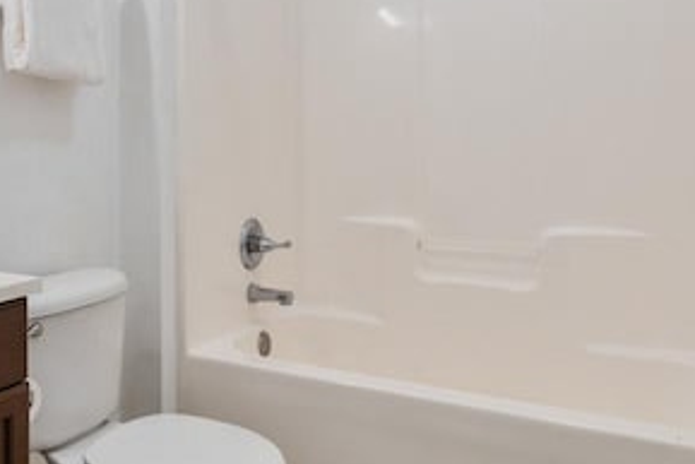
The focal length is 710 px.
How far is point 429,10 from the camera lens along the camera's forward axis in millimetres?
2504

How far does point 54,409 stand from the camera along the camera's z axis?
1468 mm

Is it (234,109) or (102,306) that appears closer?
(102,306)

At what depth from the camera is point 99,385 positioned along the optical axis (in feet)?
5.18

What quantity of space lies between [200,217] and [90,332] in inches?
24.7

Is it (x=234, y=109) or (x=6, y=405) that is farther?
(x=234, y=109)

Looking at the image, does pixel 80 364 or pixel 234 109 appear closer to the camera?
pixel 80 364

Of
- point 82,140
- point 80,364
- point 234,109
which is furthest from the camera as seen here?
point 234,109

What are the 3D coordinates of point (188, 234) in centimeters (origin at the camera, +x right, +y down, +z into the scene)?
(-47, 1, 202)

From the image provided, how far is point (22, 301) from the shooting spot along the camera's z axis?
42.6 inches

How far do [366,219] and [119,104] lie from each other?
3.38 ft

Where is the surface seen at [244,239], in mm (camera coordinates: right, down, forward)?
(-354, 21, 2352)

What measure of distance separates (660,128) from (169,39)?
4.90 feet

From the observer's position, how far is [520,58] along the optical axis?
2.44 m

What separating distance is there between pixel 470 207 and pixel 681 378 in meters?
0.75

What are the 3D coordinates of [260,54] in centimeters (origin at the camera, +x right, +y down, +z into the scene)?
(-31, -63, 244)

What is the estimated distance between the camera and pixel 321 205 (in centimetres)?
270

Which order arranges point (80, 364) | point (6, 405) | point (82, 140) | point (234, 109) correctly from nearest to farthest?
point (6, 405) → point (80, 364) → point (82, 140) → point (234, 109)

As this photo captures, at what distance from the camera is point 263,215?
2.48 m

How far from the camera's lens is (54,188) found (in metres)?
1.75

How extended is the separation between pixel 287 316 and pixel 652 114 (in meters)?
1.31

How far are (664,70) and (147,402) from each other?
5.98 ft

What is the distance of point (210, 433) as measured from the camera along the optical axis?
1598 mm
